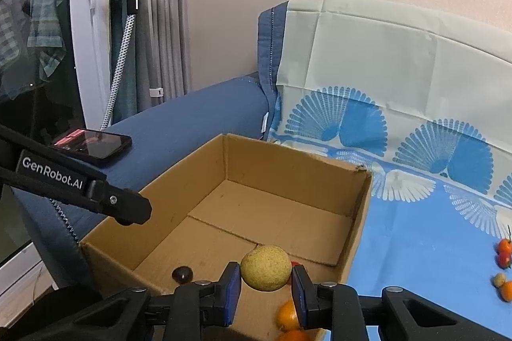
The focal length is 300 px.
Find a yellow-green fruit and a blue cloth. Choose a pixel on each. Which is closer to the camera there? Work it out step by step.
Yellow-green fruit: pixel (266, 267), depth ≈ 13.4 cm
Blue cloth: pixel (169, 131), depth ≈ 50.6 cm
Depths: 13.4 < 50.6
Closer to the camera: yellow-green fruit
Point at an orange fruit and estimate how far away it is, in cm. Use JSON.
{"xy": [510, 290], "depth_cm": 35.9}
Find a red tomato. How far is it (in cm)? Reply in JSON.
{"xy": [503, 260], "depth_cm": 42.0}
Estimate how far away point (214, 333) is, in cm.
23.4
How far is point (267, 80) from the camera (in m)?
0.753
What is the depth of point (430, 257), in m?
0.463
